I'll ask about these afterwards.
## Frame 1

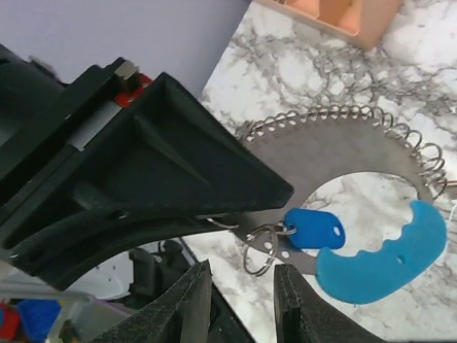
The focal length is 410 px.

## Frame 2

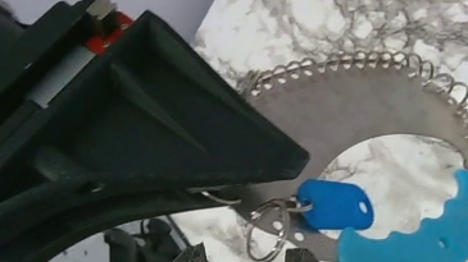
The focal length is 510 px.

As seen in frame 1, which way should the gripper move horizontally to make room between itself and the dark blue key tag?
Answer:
left
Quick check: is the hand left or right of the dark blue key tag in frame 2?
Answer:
left
